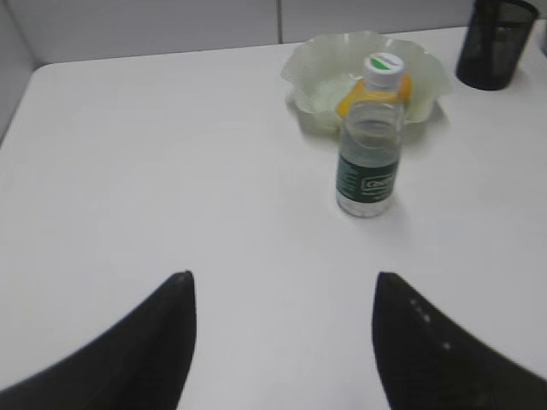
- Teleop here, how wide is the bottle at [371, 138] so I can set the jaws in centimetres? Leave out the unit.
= 5.3
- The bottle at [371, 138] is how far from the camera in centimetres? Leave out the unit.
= 37.7
